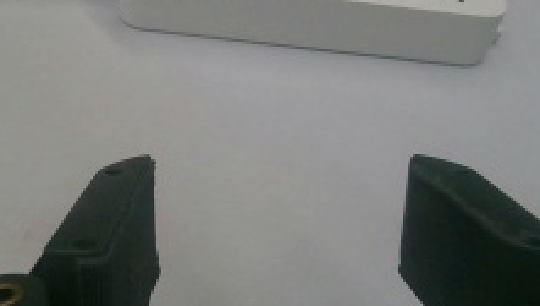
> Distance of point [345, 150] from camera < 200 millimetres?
No
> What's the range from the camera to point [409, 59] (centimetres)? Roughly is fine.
29 centimetres
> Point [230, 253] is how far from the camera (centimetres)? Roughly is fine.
19 centimetres
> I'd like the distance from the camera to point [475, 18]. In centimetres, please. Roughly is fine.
27 centimetres
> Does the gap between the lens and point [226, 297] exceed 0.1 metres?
Yes
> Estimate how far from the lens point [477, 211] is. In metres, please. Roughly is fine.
0.08 metres
